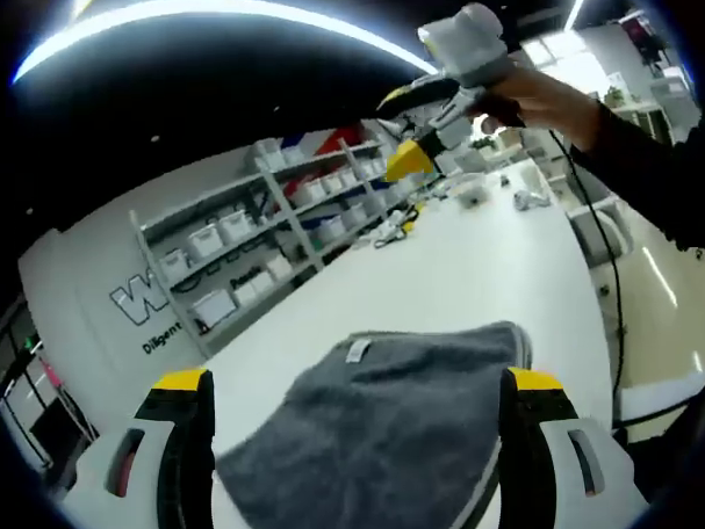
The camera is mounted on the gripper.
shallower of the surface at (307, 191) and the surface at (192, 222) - the surface at (192, 222)
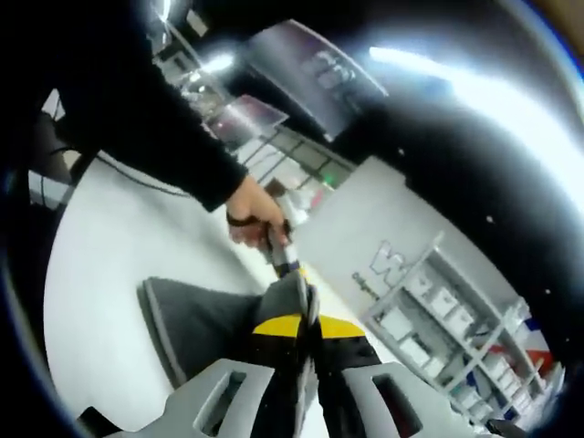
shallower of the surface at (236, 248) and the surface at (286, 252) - the surface at (286, 252)
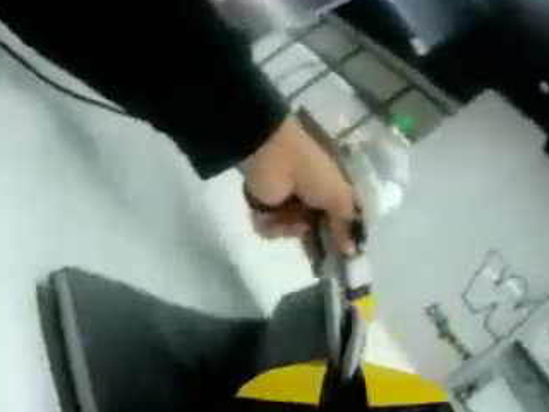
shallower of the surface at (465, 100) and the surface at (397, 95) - the surface at (465, 100)
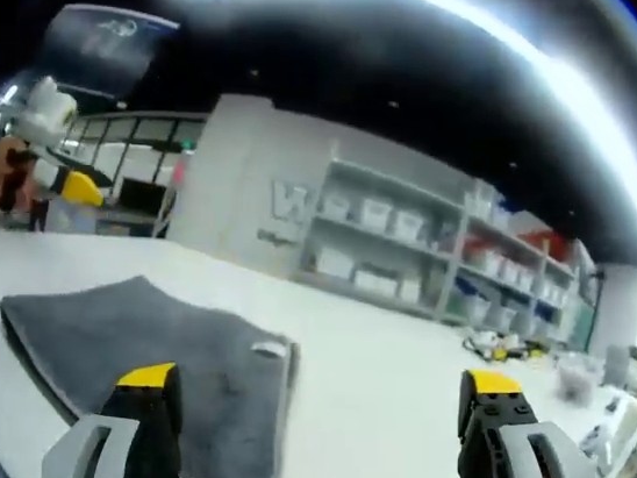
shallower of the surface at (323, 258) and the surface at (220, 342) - the surface at (220, 342)
